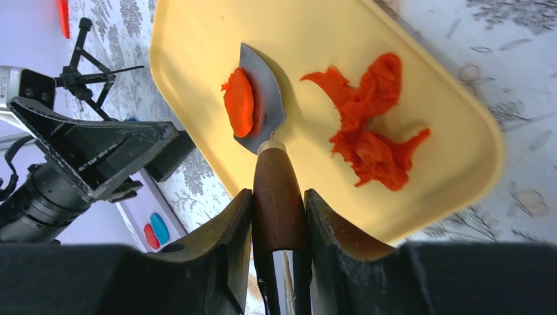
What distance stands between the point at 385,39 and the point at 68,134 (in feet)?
0.821

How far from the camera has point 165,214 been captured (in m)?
0.493

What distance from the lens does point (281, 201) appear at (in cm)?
12.6

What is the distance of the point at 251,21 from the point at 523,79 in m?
0.179

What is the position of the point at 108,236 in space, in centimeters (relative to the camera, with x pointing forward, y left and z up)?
(79.5, 48.7, -21.5)

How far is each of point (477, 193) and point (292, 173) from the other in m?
0.099

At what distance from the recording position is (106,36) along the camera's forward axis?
1.440 ft

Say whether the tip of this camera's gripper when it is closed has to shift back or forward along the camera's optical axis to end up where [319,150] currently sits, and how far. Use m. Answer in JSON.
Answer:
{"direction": "forward", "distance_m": 0.068}

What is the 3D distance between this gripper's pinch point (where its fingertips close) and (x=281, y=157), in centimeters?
2.2

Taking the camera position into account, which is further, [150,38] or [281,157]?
[150,38]

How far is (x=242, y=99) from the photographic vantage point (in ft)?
0.784

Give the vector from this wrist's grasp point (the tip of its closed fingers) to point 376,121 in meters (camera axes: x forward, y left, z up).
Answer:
(0.030, -0.061, 0.043)

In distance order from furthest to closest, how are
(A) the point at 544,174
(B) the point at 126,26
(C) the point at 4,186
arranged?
(B) the point at 126,26
(C) the point at 4,186
(A) the point at 544,174

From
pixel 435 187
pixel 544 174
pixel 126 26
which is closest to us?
pixel 544 174

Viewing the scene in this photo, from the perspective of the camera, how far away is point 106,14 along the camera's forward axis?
1.359 ft

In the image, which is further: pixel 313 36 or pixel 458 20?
pixel 313 36

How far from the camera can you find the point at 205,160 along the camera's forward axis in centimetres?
34.5

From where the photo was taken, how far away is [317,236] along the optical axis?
0.307 ft

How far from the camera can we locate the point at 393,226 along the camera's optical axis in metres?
0.194

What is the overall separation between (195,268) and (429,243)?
36 millimetres

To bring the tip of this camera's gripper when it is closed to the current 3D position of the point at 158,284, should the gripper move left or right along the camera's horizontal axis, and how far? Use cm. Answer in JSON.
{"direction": "left", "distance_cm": 1.7}

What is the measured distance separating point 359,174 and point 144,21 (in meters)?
0.325

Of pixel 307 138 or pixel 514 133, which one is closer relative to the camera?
pixel 514 133

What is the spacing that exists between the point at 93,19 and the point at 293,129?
0.435 meters

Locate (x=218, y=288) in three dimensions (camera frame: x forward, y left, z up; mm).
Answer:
(61, 13, -27)

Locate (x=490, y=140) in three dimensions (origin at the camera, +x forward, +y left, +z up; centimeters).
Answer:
(14.2, -10.6, 1.0)

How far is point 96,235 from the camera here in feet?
2.560
